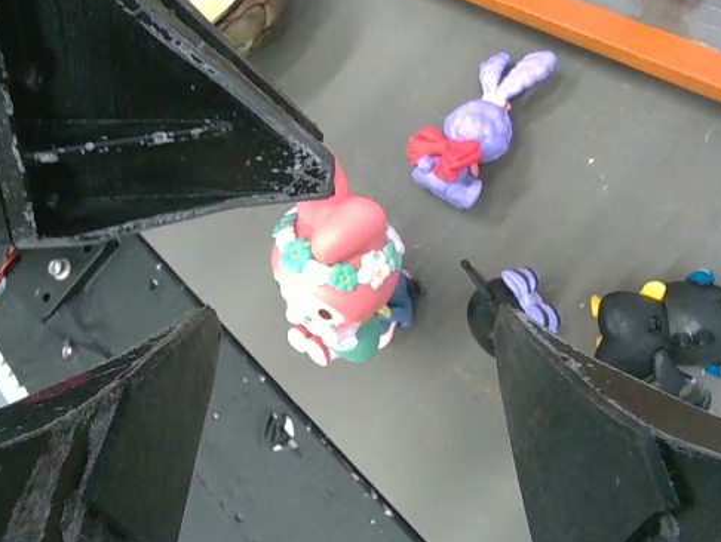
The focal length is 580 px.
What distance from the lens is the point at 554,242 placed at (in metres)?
0.282

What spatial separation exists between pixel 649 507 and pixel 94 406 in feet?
0.252

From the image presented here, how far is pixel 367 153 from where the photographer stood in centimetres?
32.7

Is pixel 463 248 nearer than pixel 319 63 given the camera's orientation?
Yes

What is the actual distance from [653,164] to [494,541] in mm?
191

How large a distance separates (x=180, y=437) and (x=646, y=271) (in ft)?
0.737

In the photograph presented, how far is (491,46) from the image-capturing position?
316mm

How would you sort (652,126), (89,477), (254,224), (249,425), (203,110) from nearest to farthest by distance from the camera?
(89,477) < (203,110) < (652,126) < (249,425) < (254,224)

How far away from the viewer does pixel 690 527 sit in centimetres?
6.1

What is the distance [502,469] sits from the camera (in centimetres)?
26.8

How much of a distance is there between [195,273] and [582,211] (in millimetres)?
219

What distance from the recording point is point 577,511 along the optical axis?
0.094 metres

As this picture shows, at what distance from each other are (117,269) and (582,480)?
33.2 cm

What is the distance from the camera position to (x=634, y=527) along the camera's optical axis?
7.4cm

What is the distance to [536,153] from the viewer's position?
0.295m

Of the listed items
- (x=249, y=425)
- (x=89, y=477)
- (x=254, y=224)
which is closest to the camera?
(x=89, y=477)

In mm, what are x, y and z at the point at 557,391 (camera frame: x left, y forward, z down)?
(-35, 103, 21)

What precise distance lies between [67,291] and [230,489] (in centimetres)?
16.4

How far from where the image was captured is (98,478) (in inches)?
3.38

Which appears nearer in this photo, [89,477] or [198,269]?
[89,477]

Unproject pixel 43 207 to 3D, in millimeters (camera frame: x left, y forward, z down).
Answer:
(74, 135, -15)

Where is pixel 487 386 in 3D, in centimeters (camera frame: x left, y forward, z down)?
(-6.0, 27.8, 5.5)

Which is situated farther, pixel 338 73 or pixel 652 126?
pixel 338 73
